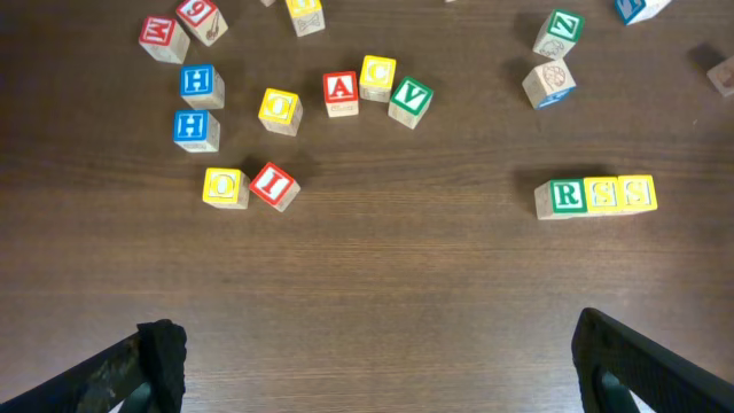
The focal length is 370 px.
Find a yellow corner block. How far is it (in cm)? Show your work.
Pixel: (379, 68)
Edge pixels: (362, 69), (394, 74)
Size in pixels = √((394 - 362)² + (74 - 69)²) = 32 px
Actual size ≈ 3.0 cm
Distance from the camera = focal length × actual size / size in pixels = 370 × 3.0 / 32 = 34.7 cm
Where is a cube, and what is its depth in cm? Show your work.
Pixel: (197, 127)
Edge pixels: (196, 110), (196, 152)
Size in pixels = 152 - 110 = 42 px
Actual size ≈ 3.8 cm
Distance from the camera = focal length × actual size / size in pixels = 370 × 3.8 / 42 = 33.5 cm
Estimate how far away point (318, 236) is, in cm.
34.7
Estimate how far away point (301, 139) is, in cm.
36.5
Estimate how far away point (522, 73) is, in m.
0.377
